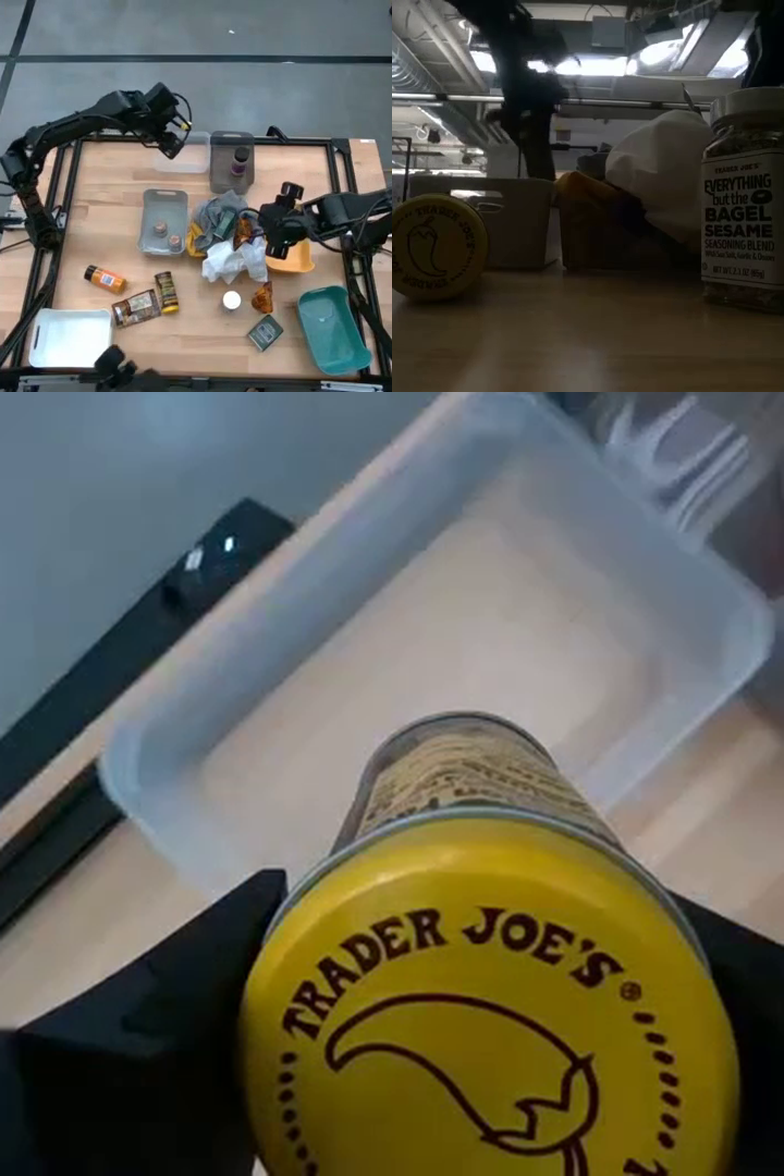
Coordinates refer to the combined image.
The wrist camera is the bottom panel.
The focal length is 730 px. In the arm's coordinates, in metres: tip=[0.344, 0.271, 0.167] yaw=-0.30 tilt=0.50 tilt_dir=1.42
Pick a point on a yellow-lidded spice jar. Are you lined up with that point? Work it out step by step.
Yellow-lidded spice jar: pixel (479, 945)
Where the gripper would land: (427, 905)
Error right in the picture ≈ 0.005 m
Error up in the picture ≈ -0.003 m
Picture right, in the arm's axes = (cos(yaw), sin(yaw)) = (cos(-0.30), sin(-0.30)) = (0.955, -0.296)
Picture up, in the arm's axes = (-sin(yaw), cos(yaw)) = (0.296, 0.955)
Move = error right · picture right + error up · picture up = 0.005 · (0.955, -0.296) + (-0.003) · (0.296, 0.955) = (0.004, -0.004) m
Target = tip + move = (0.344, 0.271) + (0.004, -0.004) = (0.348, 0.267) m
Distance to move = √(0.004² + (-0.004)²) = 0.006 m
Lined up (within 0.02 m)? 0.006 < 0.02, so yes
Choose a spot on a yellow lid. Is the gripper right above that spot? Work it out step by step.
Yellow lid: pixel (289, 1020)
Where the gripper would land: (427, 905)
Error right in the picture ≈ -0.013 m
Error up in the picture ≈ -0.009 m
Picture right, in the arm's axes = (cos(yaw), sin(yaw)) = (cos(-0.30), sin(-0.30)) = (0.955, -0.296)
Picture up, in the arm's axes = (-sin(yaw), cos(yaw)) = (0.296, 0.955)
Move = error right · picture right + error up · picture up = -0.013 · (0.955, -0.296) + (-0.009) · (0.296, 0.955) = (-0.015, -0.005) m
Target = tip + move = (0.344, 0.271) + (-0.015, -0.005) = (0.329, 0.266) m
Distance to move = √((-0.015)² + (-0.005)²) = 0.016 m
Lined up (within 0.02 m)? 0.016 < 0.02, so yes
